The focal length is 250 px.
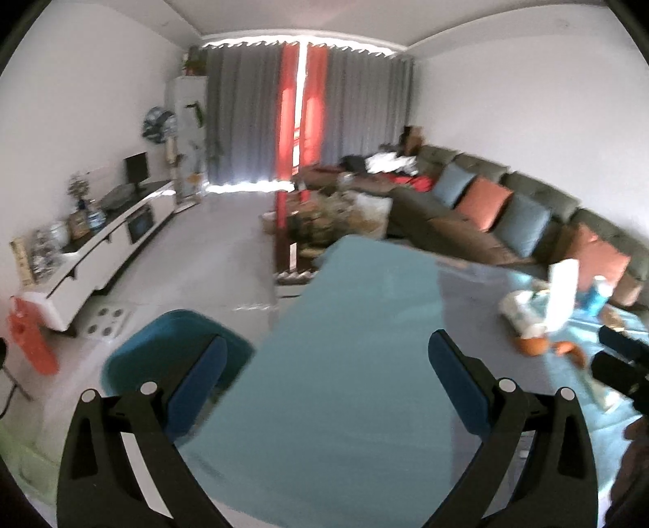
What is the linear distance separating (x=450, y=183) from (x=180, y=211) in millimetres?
3053

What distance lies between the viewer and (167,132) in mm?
2257

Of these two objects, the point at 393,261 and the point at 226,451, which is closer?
the point at 226,451

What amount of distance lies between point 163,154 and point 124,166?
2.905 feet

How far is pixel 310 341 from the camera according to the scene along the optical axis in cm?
26.6

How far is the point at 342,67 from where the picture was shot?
2.815 m

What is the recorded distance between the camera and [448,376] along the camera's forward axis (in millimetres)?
82

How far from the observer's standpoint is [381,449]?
0.531 ft

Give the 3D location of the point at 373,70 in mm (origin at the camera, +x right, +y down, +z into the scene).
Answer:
(723, -2900, 2868)

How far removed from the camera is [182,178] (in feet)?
9.083

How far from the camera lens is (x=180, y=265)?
1717mm

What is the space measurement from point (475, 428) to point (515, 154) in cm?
260.3

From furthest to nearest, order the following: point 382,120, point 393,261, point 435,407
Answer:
point 382,120
point 393,261
point 435,407

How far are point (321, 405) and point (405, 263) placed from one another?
11.96 inches

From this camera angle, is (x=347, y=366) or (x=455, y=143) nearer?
(x=347, y=366)

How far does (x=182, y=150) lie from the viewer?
263.0 centimetres

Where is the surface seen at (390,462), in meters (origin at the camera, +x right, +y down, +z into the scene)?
(0.053, 0.162, 0.151)

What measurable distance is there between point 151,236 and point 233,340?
2468 millimetres

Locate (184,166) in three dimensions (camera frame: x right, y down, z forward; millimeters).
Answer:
(-1851, -1279, 2739)

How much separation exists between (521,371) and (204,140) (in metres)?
3.766

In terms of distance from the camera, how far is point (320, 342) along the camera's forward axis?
0.266m

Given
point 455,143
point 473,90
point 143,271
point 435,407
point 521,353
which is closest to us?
point 435,407

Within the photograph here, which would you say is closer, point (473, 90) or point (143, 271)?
point (143, 271)
